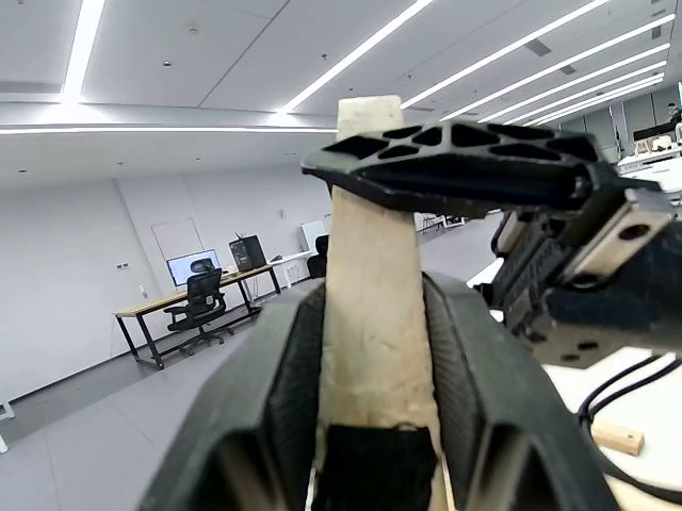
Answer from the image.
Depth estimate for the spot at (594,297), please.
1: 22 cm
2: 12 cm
2: 12 cm

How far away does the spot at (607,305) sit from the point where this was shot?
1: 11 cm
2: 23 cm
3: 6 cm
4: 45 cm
1: 11 cm

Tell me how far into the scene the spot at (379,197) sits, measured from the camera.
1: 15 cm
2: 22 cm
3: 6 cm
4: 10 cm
4: 10 cm

